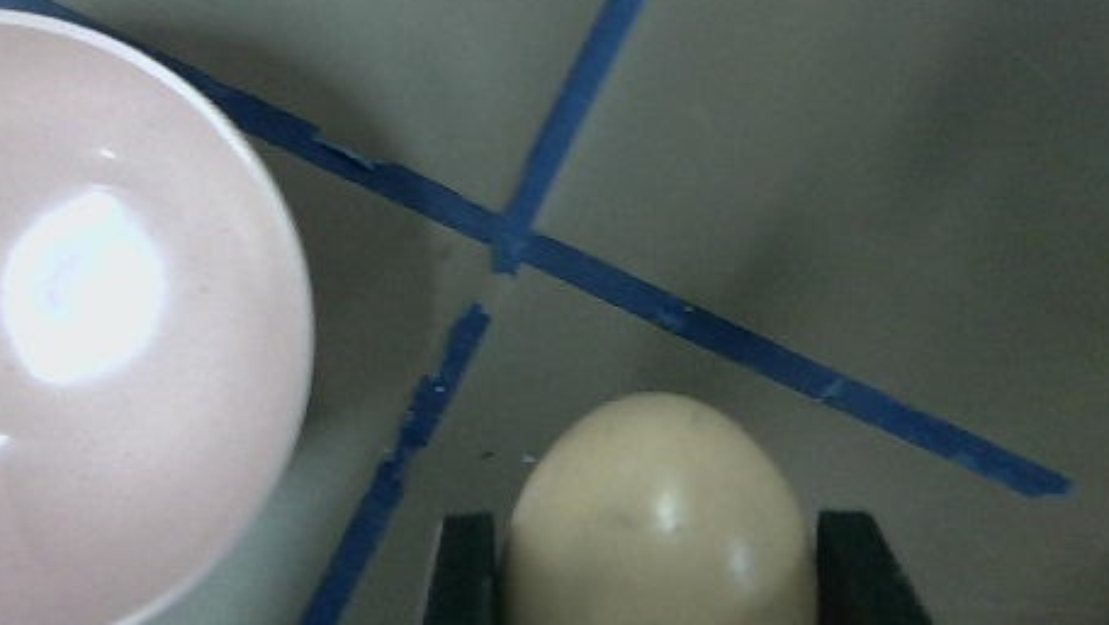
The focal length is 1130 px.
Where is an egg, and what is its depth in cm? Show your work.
Position in the image: (660, 580)
Endpoints: (502, 577), (815, 577)
Apparent size = 815 - 502 = 313 px
Actual size ≈ 3.9 cm
Distance from the camera = focal length * actual size / apparent size = 1130 * 3.9 / 313 = 14.1 cm
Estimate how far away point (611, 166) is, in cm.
34.2
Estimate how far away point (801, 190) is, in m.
0.35
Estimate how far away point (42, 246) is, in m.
0.32
